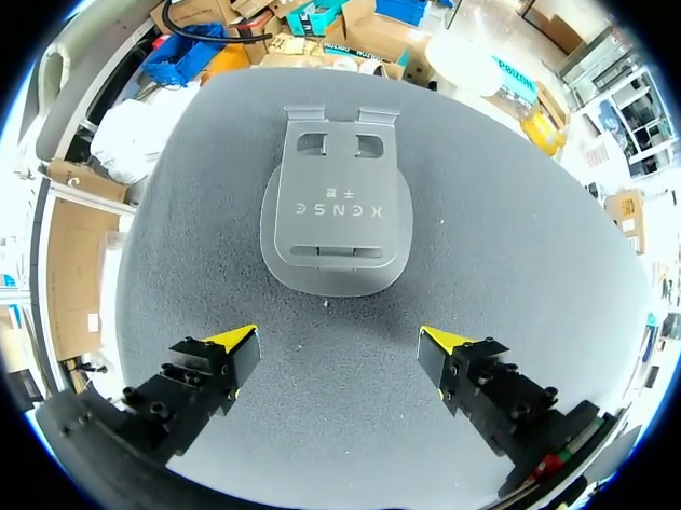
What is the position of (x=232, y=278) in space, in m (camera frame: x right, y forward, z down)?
(-0.061, 0.118, 0.014)

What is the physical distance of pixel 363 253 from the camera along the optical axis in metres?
0.105

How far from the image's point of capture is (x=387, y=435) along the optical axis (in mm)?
115

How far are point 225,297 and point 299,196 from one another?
0.071 m

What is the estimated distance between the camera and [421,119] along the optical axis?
12.6 centimetres

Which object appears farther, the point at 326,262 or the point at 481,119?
the point at 481,119

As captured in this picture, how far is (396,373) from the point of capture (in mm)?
118

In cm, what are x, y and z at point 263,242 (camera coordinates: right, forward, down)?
(-4.2, 11.9, -0.7)

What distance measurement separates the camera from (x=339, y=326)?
119 millimetres

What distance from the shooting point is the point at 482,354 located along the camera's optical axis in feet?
0.204

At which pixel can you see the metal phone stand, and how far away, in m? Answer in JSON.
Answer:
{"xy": [337, 217], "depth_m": 0.103}

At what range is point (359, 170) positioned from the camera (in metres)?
0.105

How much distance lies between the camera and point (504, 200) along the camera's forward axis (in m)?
0.125

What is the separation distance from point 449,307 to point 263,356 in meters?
0.111

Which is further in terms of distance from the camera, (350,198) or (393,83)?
(393,83)

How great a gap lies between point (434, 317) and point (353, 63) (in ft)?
3.148

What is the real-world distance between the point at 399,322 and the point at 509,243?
0.094 meters
